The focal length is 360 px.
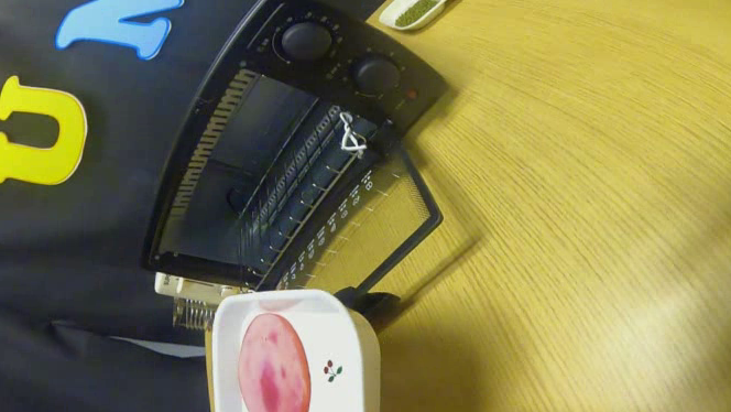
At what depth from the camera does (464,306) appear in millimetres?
219

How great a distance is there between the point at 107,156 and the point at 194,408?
2.681ft

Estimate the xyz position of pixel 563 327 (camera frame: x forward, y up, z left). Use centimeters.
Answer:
(16.1, -6.8, -10.6)

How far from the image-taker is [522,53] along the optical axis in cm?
24.7

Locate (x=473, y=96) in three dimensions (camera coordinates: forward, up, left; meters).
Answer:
(0.274, 0.107, -0.084)

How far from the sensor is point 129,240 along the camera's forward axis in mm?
834

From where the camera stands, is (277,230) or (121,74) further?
(121,74)

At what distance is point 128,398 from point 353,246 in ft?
3.09

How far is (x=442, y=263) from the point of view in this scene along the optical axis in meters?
0.25

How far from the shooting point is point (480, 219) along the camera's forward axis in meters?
0.23

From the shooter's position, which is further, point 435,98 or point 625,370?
point 435,98

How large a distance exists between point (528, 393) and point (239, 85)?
1.004 ft

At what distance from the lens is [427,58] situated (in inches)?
13.44

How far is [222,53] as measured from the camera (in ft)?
0.75

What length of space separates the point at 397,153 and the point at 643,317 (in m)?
0.21

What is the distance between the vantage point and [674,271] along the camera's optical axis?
0.12 meters

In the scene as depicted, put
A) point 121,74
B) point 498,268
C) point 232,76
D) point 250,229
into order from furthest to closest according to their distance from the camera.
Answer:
point 121,74
point 250,229
point 232,76
point 498,268

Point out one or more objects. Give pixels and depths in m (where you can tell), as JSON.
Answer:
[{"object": "worktop", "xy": [629, 249], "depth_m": 0.148}, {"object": "toaster oven", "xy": [287, 144]}, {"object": "plate", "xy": [290, 388]}]
